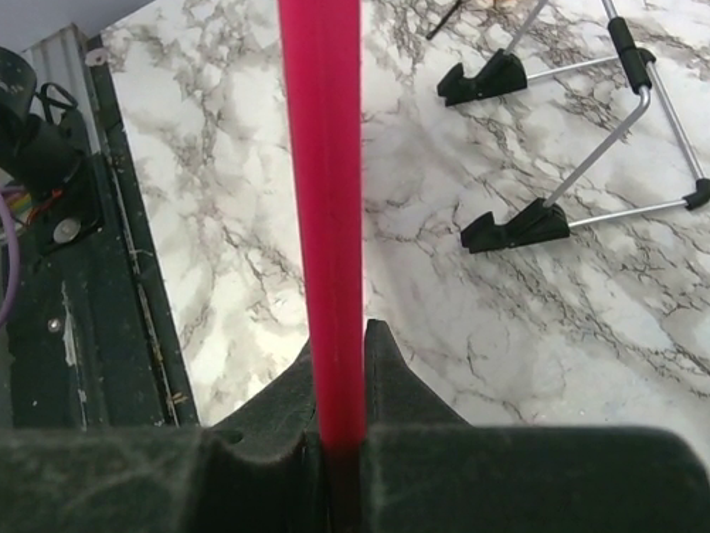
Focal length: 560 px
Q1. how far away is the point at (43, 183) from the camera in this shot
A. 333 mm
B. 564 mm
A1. B

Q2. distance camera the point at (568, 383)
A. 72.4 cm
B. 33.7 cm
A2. B

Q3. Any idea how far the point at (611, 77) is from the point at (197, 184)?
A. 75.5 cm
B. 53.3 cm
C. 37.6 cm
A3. C

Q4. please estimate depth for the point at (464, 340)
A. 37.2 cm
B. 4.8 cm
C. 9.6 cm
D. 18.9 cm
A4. A

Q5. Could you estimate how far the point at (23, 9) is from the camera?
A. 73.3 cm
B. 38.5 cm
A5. A

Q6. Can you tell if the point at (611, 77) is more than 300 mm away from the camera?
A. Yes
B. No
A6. A

